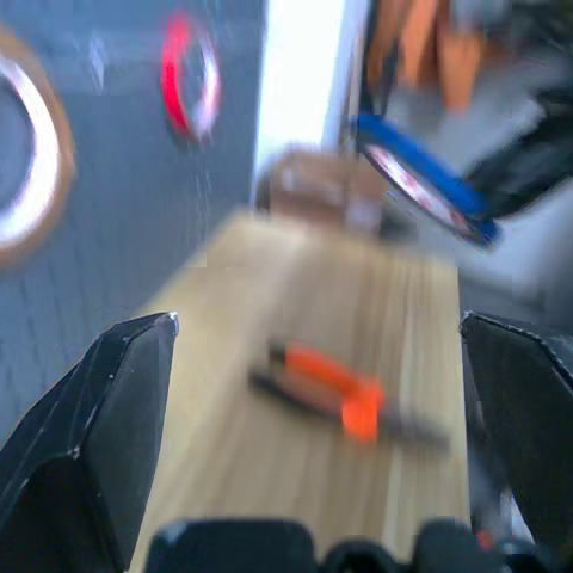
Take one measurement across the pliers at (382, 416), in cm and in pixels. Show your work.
Physical size ≈ 15.2 cm
Endpoints: (268, 359), (444, 448)
Size in pixels = √((444 - 268)² + (448 - 359)²) = 197 px
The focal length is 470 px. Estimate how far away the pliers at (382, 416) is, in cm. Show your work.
Depth = focal length × physical size / size in pixels = 470 × 15.2 / 197 = 36.3 cm
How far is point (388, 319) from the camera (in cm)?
46.4
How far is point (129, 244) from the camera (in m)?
0.371
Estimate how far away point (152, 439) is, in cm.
8.5
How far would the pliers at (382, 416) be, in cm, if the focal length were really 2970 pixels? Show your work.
Depth = focal length × physical size / size in pixels = 2970 × 15.2 / 197 = 229.2 cm
